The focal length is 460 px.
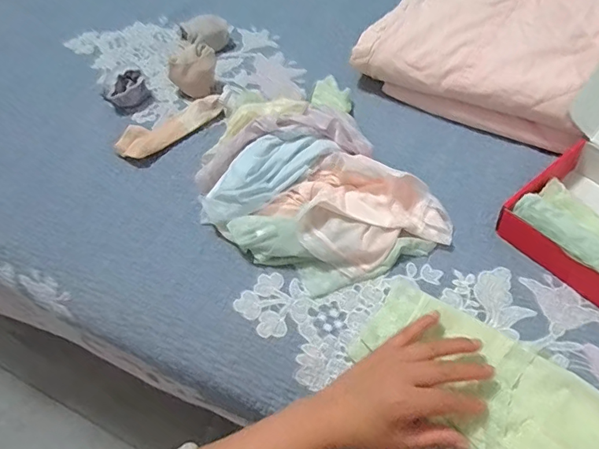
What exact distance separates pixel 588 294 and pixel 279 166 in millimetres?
345

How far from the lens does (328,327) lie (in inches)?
18.18

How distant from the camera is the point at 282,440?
373 mm

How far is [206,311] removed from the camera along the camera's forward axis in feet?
1.568

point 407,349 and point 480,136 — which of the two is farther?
point 480,136

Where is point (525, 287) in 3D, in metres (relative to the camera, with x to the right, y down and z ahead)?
(0.237, 0.066, 0.462)

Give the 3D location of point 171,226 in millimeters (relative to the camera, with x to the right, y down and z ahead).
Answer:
(-146, 1, 539)

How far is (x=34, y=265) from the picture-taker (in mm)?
519

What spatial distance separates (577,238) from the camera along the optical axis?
1.454ft

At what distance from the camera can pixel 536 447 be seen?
373mm

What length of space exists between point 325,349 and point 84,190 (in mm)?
340

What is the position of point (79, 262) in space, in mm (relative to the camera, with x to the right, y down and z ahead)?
(-236, 41, 513)

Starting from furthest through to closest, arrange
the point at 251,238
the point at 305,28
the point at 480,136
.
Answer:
the point at 305,28 > the point at 480,136 > the point at 251,238

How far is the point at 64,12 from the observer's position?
26.86 inches

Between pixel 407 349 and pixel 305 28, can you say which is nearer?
pixel 407 349

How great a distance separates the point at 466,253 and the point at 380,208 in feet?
0.354

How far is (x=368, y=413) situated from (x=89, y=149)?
46.0 cm

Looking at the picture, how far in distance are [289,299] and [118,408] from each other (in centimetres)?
65.6

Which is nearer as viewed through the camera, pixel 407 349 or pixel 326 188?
pixel 407 349

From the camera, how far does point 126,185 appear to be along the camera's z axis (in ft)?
1.849

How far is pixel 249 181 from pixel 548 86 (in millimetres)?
367

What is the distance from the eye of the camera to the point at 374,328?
45.1 centimetres

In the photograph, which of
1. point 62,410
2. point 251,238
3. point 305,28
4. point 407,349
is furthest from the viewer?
point 62,410
